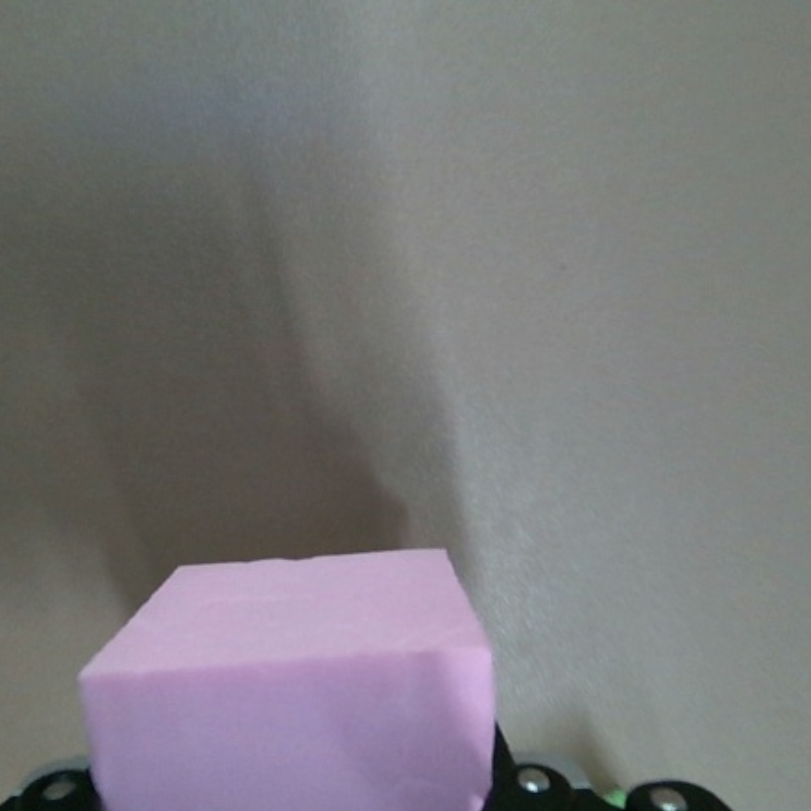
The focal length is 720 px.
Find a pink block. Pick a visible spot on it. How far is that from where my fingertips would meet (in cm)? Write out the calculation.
Where the fingertips would meet: pixel (316, 706), depth: about 16.4 cm
Pink block: pixel (290, 712), depth: about 10.3 cm
Ahead = object depth - fingertip depth = 10.3 - 16.4 = -6.1 cm
Right of the fingertips: about 0.0 cm
Down from the fingertips: about -2.1 cm
Total distance = sqrt(ahead^2 + right^2 + down^2) = sqrt((-6.1)^2 + 0.0^2 + (-2.1)^2) = 6.5 cm
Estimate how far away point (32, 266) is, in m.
0.18
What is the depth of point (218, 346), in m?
0.19
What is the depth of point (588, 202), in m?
0.19
